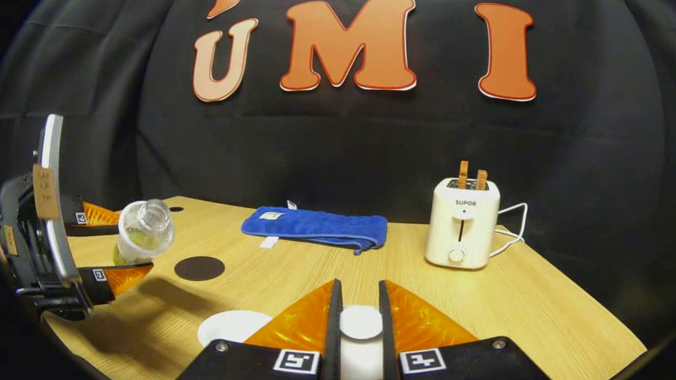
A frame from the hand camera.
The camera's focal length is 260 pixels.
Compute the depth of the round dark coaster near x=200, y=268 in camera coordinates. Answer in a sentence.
The z-distance from the camera to the round dark coaster near x=200, y=268 is 15.2 in.
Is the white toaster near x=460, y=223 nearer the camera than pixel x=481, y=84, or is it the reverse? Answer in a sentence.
The white toaster near x=460, y=223 and pixel x=481, y=84 differ in depth, and the closer of them is the white toaster near x=460, y=223.
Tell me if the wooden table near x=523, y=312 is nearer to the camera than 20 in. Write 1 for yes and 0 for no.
1
